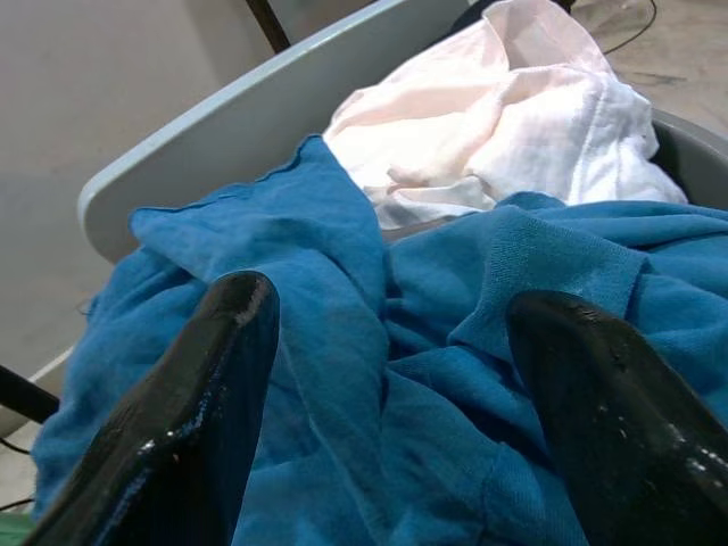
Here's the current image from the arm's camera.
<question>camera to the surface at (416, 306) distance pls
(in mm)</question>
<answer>138 mm</answer>
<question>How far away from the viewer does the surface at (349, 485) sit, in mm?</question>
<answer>103 mm</answer>
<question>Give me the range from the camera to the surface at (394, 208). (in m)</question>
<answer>0.221 m</answer>
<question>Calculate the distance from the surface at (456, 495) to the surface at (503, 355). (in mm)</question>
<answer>34 mm</answer>
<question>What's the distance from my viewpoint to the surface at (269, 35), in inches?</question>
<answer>32.8 in</answer>
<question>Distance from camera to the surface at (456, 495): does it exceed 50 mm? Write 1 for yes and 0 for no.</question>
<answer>1</answer>
